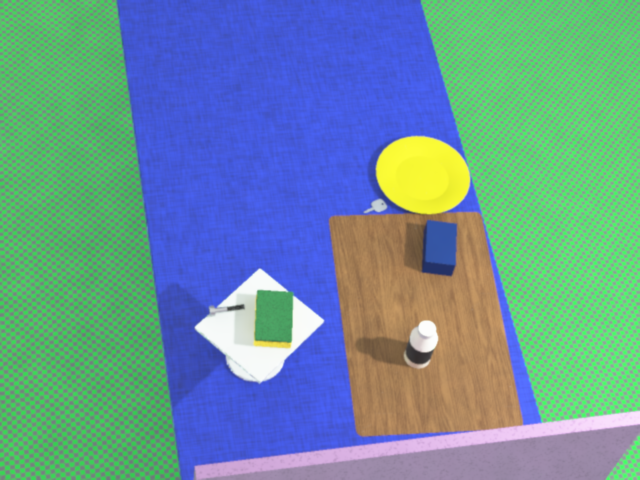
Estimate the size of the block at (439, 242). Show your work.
Actual span ≈ 10.3 cm
Opposite edges: (438, 274), (440, 221)
Span in the image = √((440 - 438)² + (274 - 221)²) = 53 px
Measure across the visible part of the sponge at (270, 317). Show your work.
Actual span ≈ 6.3 cm
Opposite edges: (255, 317), (292, 319)
Span in the image = √((292 - 255)² + (319 - 317)²) = 37 px
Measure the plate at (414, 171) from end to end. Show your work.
Actual span ≈ 18.4 cm
Opposite edges: (378, 160), (467, 189)
Span in the image = √((467 - 378)² + (189 - 160)²) = 94 px
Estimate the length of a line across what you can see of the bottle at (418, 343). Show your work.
Actual span ≈ 4.6 cm
Opposite edges: (409, 340), (434, 348)
Span in the image = √((434 - 409)² + (348 - 340)²) = 26 px
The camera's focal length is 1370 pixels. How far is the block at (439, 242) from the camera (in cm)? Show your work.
Depth = focal length × actual span / span in the image = 1370 × 10.3 / 53 = 266.2 cm
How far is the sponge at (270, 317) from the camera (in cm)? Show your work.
Depth = focal length × actual span / span in the image = 1370 × 6.3 / 37 = 233.3 cm
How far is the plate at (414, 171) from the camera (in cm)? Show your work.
Depth = focal length × actual span / span in the image = 1370 × 18.4 / 94 = 268.2 cm
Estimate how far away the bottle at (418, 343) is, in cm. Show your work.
Depth = focal length × actual span / span in the image = 1370 × 4.6 / 26 = 242.4 cm
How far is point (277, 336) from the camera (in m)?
2.313
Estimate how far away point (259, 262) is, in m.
2.560
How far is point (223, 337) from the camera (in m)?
2.331
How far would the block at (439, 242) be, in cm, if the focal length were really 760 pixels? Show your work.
Depth = focal length × actual span / span in the image = 760 × 10.3 / 53 = 147.7 cm
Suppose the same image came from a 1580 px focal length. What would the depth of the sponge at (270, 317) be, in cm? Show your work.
Depth = focal length × actual span / span in the image = 1580 × 6.3 / 37 = 269.0 cm
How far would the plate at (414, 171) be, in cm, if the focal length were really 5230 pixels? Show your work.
Depth = focal length × actual span / span in the image = 5230 × 18.4 / 94 = 1023.7 cm
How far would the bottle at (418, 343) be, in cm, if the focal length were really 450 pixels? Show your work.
Depth = focal length × actual span / span in the image = 450 × 4.6 / 26 = 79.6 cm
